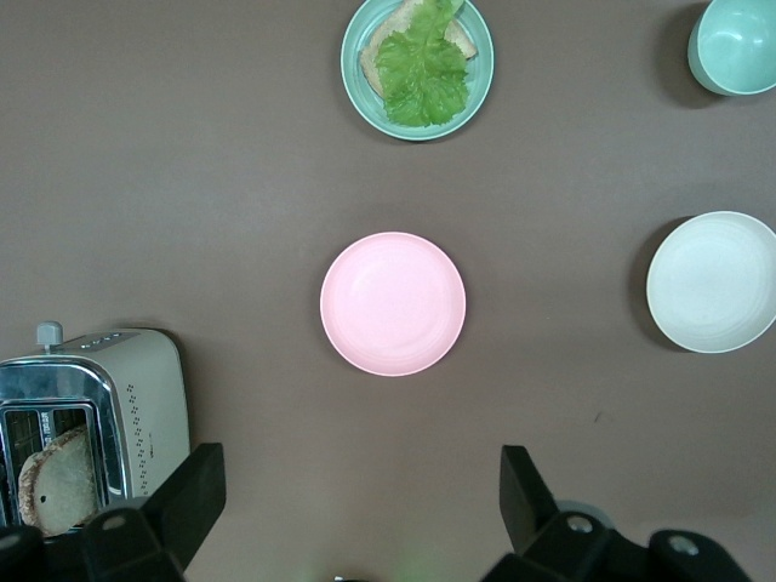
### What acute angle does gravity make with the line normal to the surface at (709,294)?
2 degrees

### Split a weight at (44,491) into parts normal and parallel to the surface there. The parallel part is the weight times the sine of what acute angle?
69 degrees

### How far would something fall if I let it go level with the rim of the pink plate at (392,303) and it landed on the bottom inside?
0.5 in

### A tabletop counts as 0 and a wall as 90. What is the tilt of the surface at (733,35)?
13 degrees

